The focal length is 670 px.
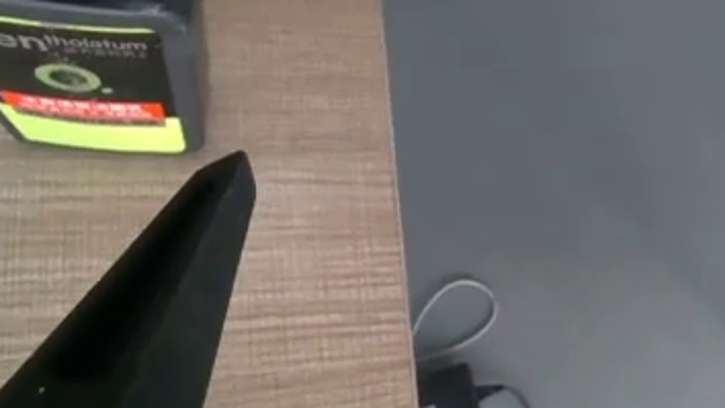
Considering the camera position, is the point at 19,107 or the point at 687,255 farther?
the point at 687,255

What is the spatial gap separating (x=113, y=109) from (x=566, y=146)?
1025mm

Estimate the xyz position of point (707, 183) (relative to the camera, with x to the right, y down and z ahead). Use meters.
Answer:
(0.648, -0.039, 1.182)

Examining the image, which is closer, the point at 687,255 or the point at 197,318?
the point at 197,318

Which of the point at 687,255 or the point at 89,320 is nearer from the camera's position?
the point at 89,320

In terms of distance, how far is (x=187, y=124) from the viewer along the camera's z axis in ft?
0.755

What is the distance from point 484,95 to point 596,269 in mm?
354

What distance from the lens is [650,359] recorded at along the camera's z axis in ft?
3.476

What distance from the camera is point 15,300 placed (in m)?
0.240

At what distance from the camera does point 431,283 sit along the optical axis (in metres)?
1.023

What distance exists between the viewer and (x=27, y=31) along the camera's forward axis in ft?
0.566

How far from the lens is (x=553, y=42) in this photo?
119.5 cm

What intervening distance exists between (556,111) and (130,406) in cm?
115.6

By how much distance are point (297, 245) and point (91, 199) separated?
0.074m

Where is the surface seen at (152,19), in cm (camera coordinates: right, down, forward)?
(-5.0, -4.5, 17.0)

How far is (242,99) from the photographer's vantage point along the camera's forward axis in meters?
0.275

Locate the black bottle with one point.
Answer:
(39,23)

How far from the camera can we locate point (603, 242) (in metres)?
1.105
